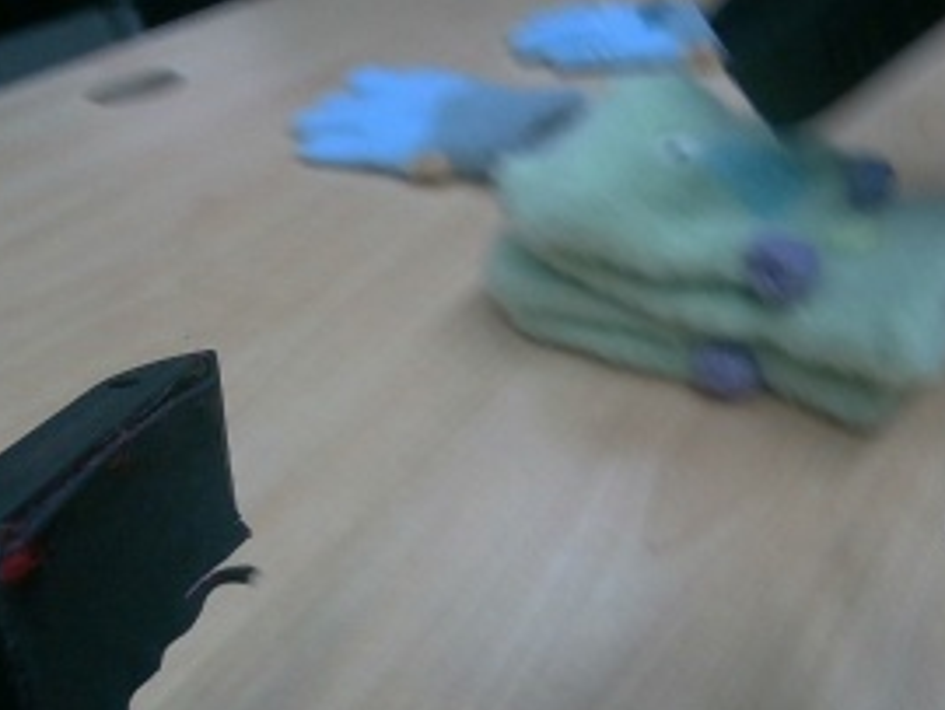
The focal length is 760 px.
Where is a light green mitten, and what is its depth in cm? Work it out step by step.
Location: (568, 316)
Edge pixels: (486, 276), (872, 424)
Size in pixels = √((872 − 486)² + (424 − 276)²) = 413 px
Physical size ≈ 9.9 cm
Depth = focal length × physical size / size in pixels = 760 × 9.9 / 413 = 18.2 cm
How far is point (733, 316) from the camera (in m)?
0.17
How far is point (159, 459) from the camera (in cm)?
7.7
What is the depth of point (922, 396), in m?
0.17
